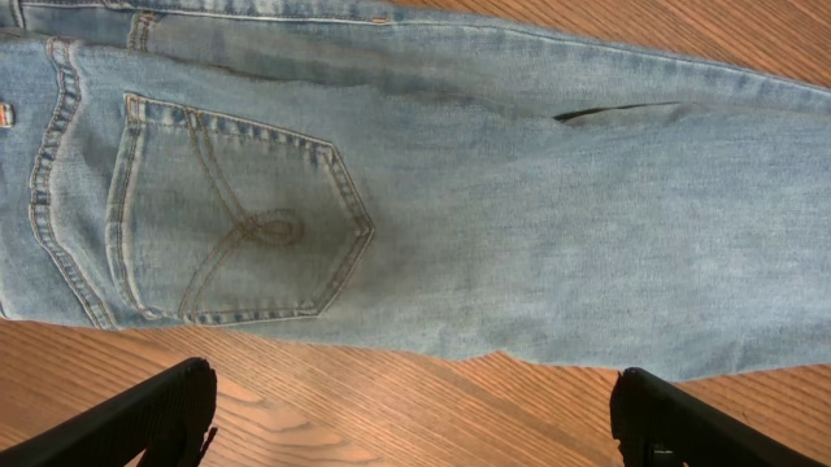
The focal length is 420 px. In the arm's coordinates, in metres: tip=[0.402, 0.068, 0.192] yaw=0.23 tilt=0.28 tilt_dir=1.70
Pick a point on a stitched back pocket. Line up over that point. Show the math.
Stitched back pocket: at (234, 222)
Spot straight below the gripper: (407, 236)
Error right in the image ≈ -0.101 m
Error up in the image ≈ 0.012 m
Image right, in the arm's axes = (cos(yaw), sin(yaw)) = (cos(0.23), sin(0.23)) = (0.974, 0.228)
Image up, in the arm's axes = (-sin(yaw), cos(yaw)) = (-0.228, 0.974)
Move = error right × image right + error up × image up = -0.101 × (0.974, 0.228) + 0.012 × (-0.228, 0.974) = (-0.101, -0.011) m
New position = tip + move = (0.402, 0.068) + (-0.101, -0.011) = (0.301, 0.057) m
Length of the move = √((-0.101)² + (-0.011)²) = 0.102 m
Already lined up (within 0.02 m)? 0.102 ≥ 0.02, so no
